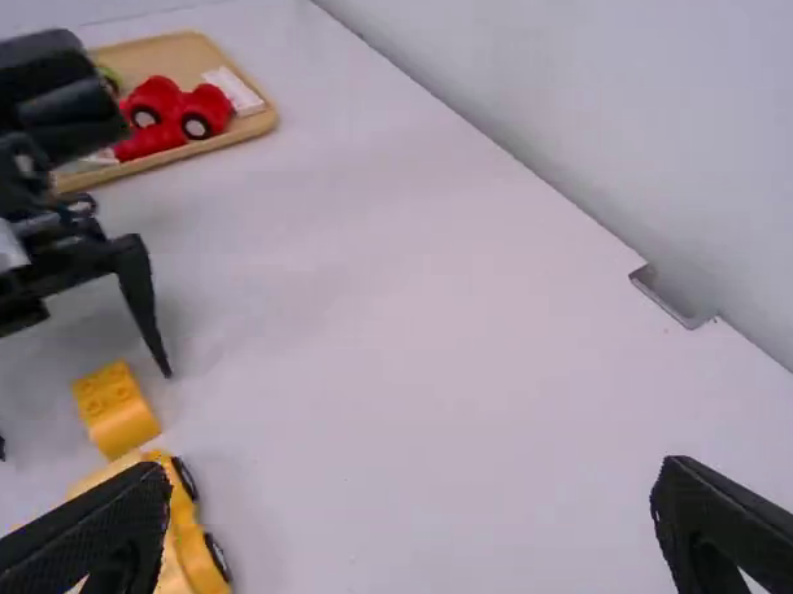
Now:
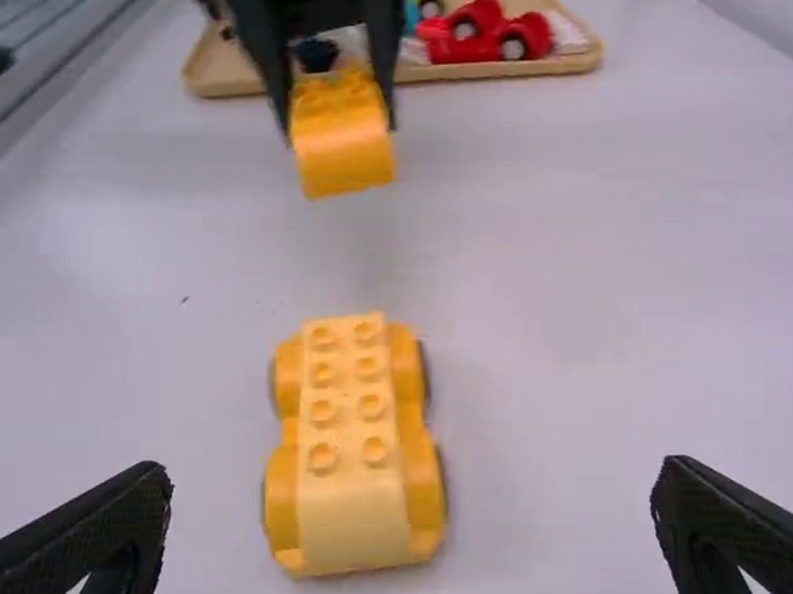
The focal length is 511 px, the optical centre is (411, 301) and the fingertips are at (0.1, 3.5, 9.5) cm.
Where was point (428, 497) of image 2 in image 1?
[207, 575]
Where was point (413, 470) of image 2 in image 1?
[189, 562]
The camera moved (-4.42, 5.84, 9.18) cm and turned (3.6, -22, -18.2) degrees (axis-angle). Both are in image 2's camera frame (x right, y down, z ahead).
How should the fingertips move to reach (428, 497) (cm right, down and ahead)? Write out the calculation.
In image 1: (207, 575)
Lens distortion: small
Corrected for the turn = (207, 575) rotated by (-3.6, 22, 18.2) degrees = (334, 544)
Parallax in x = 334 - 428 = -94 px
Pixels from centre = 334 - 411 = -77 px
Depth = (focal length * move right - pixels from centre * move ahead) / parallax = (511 * (-4.42) - (-77) * 9.18) / (-94) = (-2258.62 - (-706.86)) / (-94) = -1551.76 / (-94) = 16.5 cm
Right of the camera = (x - centre x) * depth / focal length = (428 - 411) * 16.5 / 511 = 0.5 cm
Down from the camera = (y - centre y) * depth / focal length = (497 - 301) * 16.5 / 511 = 6.3 cm
Offset = (right, down, depth) - fingertips = (0.5, 6.3, 16.5) - (0.1, 3.5, 9.5) = (0.4, 2.8, 7.0) cm
Would closing now pinch that exact spot? no
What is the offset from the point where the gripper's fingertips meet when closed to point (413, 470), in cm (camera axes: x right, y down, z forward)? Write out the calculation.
In image 1: (189, 562)
Lens distortion: small
Corrected for the turn = (189, 562) rotated by (-3.6, 22, 18.2) degrees = (324, 525)
Parallax in x = 324 - 413 = -89 px
Pixels from centre = 324 - 411 = -87 px
Depth = (focal length * move right - pixels from centre * move ahead) / parallax = (511 * (-4.42) - (-87) * 9.18) / (-89) = (-2258.62 - (-798.66)) / (-89) = -1459.96 / (-89) = 16.4 cm
Right of the camera = (x - centre x) * depth / focal length = (413 - 411) * 16.4 / 511 = 0.1 cm
Down from the camera = (y - centre y) * depth / focal length = (470 - 301) * 16.4 / 511 = 5.4 cm
Offset = (right, down, depth) - fingertips = (0.1, 5.4, 16.4) - (0.1, 3.5, 9.5) = (0.0, 1.9, 6.9) cm
Would closing now pinch that exact spot? no
